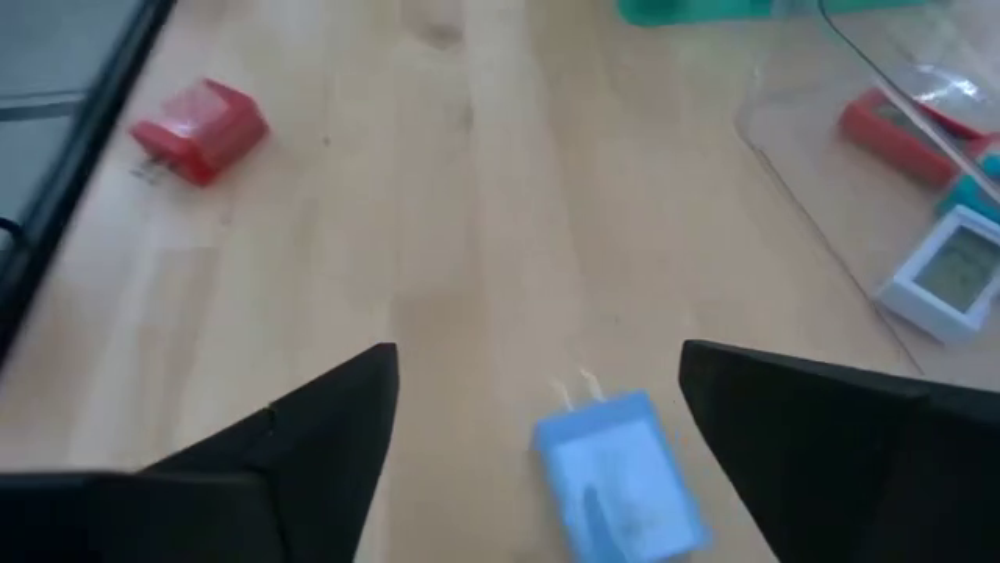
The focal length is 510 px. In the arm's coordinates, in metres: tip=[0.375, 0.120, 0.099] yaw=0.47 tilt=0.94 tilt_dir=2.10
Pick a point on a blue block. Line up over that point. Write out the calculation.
Blue block: pixel (619, 499)
Where the gripper would land: (547, 465)
Offset right in the image: about 0.025 m
Offset up in the image: about -0.011 m
Image right, in the arm's axes = (cos(yaw), sin(yaw)) = (cos(0.47), sin(0.47)) = (0.892, 0.453)
Image up, in the arm's axes = (-sin(yaw), cos(yaw)) = (-0.453, 0.892)
Move = offset right * image right + offset up * image up = 0.025 * (0.892, 0.453) + (-0.011) * (-0.453, 0.892) = (0.027, 0.002) m
Goal = tip + move = (0.375, 0.120) + (0.027, 0.002) = (0.402, 0.122) m
Distance to move = sqrt(0.027^2 + 0.002^2) = 0.027 m
Lined up before moving (within 0.02 m)? 0.027 >= 0.02, so no
